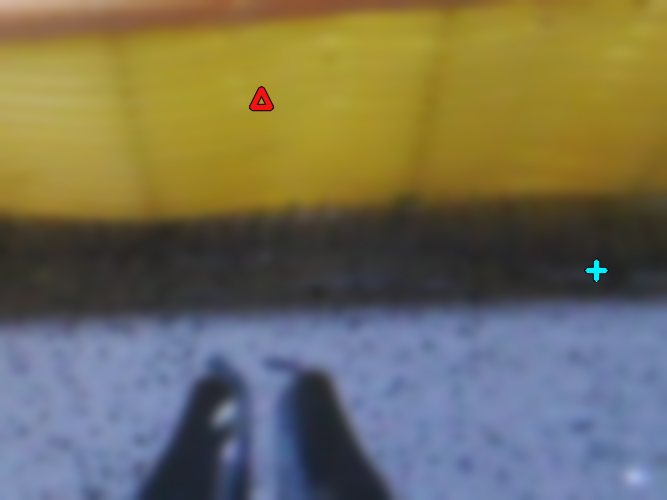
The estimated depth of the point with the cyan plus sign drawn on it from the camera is 20.0cm.
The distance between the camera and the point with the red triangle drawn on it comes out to 15.7cm.
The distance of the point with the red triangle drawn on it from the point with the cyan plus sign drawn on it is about 7.7cm.
